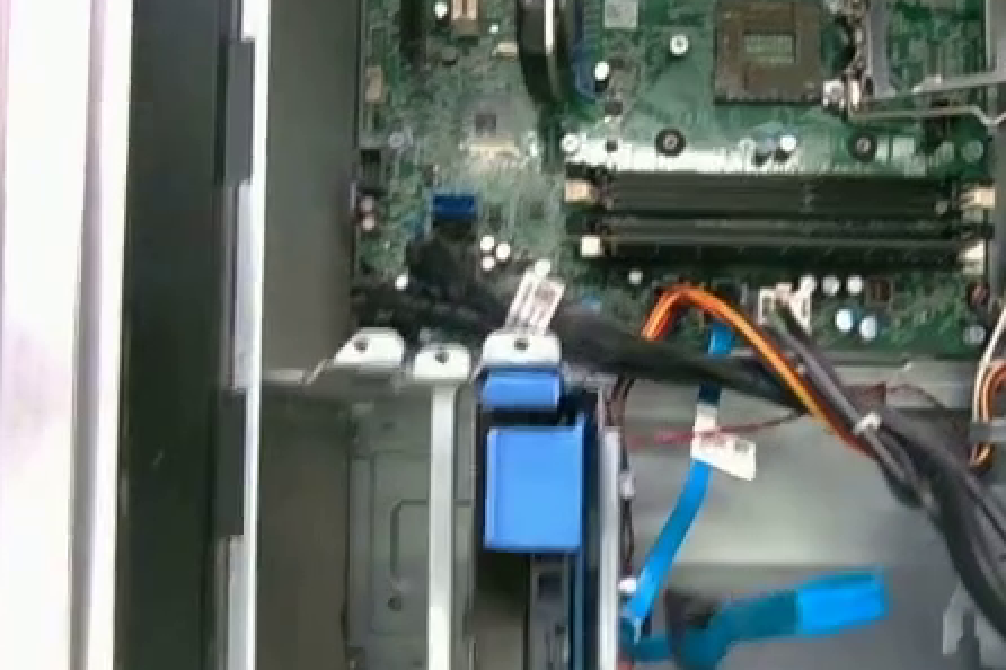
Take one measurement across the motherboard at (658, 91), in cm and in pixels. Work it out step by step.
Real size ≈ 24.1 cm
Edge pixels: (361, 80), (995, 104)
Size in the image = sqrt((995 - 361)^2 + (104 - 80)^2) = 634 px
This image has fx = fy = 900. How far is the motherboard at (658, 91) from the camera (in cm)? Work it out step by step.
Depth = focal length * real size / size in the image = 900 * 24.1 / 634 = 34.2 cm
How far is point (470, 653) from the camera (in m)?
0.204
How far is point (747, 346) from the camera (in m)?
0.308
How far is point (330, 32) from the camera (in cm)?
30.4
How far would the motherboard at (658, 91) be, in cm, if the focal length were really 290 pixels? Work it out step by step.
Depth = focal length * real size / size in the image = 290 * 24.1 / 634 = 11.0 cm
